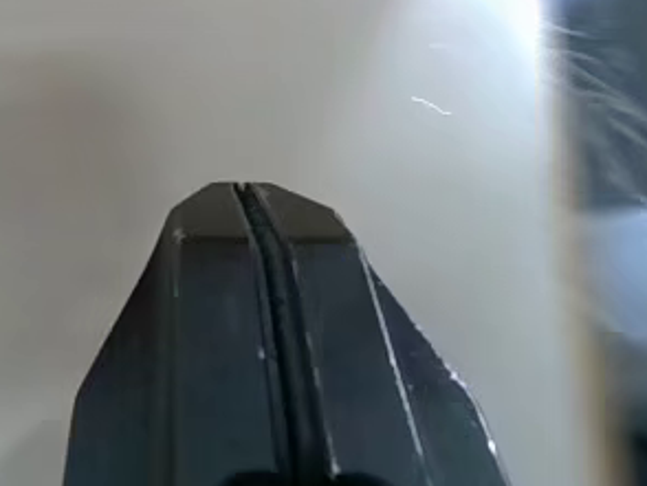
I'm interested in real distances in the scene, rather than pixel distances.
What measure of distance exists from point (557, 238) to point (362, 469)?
94mm

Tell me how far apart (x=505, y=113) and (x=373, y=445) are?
0.102m

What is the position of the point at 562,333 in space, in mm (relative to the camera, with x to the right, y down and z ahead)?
(35, 13, 139)

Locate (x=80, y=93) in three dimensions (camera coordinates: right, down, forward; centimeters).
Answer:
(-3.5, -2.1, 12.0)

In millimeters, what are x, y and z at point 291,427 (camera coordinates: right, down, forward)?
(-2, 13, 63)

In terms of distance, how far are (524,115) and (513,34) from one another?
0.060 ft

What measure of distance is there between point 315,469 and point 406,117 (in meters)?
0.092

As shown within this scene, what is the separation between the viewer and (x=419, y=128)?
0.144m

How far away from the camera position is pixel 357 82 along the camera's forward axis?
0.143 metres

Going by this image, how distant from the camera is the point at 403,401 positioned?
0.216 feet

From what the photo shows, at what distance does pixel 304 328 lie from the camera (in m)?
0.068

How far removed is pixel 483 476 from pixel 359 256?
0.069ft

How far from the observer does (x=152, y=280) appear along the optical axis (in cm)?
7.4

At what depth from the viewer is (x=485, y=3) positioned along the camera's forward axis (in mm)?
164

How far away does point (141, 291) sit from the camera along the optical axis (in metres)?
0.075

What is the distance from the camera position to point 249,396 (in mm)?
63

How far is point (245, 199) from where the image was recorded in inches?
3.41
